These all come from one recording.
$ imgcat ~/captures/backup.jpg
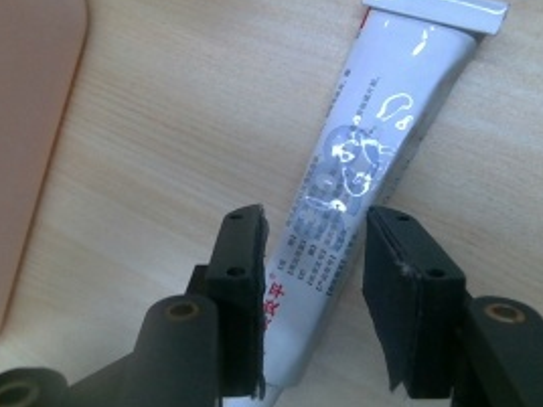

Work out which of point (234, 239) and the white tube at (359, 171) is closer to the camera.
point (234, 239)
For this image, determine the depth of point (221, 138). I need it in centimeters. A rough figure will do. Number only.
14
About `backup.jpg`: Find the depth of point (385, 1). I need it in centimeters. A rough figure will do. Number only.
12
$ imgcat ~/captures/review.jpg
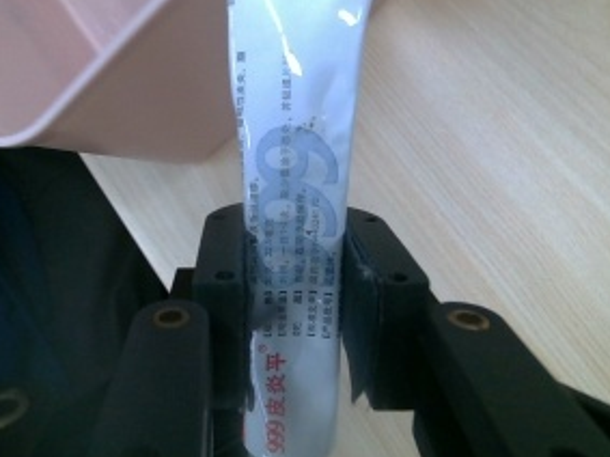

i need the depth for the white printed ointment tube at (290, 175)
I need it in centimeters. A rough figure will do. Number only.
9
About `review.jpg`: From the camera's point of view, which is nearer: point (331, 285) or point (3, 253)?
point (331, 285)
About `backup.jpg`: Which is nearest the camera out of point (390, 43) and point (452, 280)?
point (452, 280)
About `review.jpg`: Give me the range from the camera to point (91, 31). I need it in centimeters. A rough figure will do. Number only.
26
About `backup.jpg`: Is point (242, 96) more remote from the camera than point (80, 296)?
No.
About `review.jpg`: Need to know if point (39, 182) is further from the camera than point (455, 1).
Yes.
